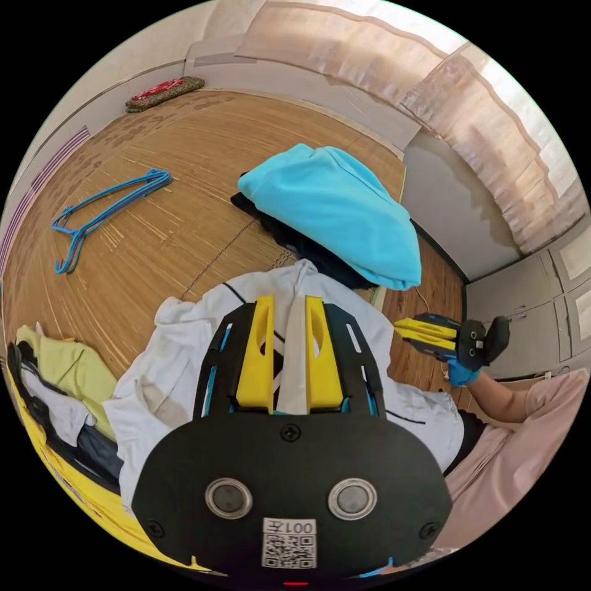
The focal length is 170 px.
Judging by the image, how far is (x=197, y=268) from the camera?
0.806 ft

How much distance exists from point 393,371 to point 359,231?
1.018 m

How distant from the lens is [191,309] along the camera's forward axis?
0.202 meters

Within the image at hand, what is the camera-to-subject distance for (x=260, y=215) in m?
0.282

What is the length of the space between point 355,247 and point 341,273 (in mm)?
66

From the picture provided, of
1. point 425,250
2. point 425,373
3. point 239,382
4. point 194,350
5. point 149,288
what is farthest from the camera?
point 425,250

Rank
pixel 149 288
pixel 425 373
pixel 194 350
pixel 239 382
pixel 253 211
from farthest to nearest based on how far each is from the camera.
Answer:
pixel 425 373 → pixel 253 211 → pixel 149 288 → pixel 194 350 → pixel 239 382

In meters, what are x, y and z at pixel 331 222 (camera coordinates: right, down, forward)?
(0.042, -0.095, 0.198)

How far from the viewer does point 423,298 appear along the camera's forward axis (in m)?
1.126

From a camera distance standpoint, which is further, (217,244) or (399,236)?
(217,244)

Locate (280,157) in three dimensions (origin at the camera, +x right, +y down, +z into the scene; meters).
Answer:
(-0.029, -0.245, 0.239)

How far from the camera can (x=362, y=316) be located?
0.275 metres

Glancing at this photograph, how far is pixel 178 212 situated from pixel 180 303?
204 millimetres

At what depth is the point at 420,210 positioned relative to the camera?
3.736 ft

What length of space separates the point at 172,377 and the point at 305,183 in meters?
0.308

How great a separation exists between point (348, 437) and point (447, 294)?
188.1 centimetres

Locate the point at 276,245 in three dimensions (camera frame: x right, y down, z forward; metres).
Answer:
(-0.037, -0.095, 0.294)

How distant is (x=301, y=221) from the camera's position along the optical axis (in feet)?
0.662

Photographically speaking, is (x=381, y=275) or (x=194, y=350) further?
(x=381, y=275)

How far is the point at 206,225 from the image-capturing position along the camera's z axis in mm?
272

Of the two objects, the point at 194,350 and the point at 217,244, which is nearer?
the point at 194,350

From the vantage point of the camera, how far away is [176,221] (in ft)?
0.848

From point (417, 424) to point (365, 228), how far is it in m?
0.333
